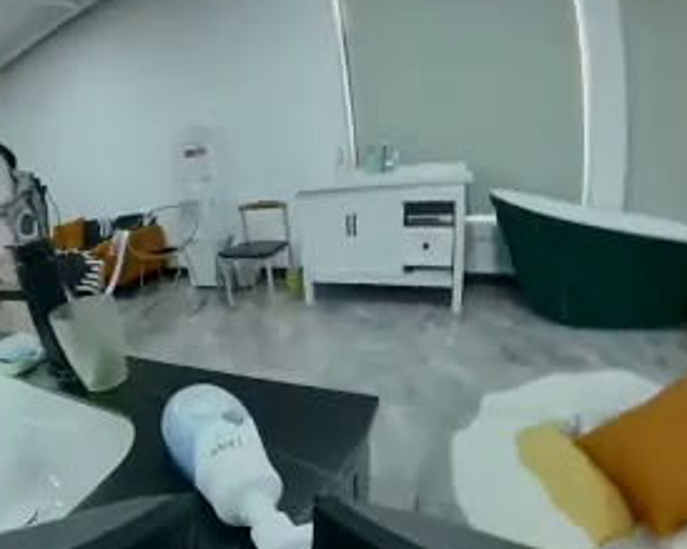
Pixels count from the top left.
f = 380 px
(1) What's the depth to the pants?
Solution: No pants in view
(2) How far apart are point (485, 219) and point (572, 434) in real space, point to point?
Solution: 1.70 metres
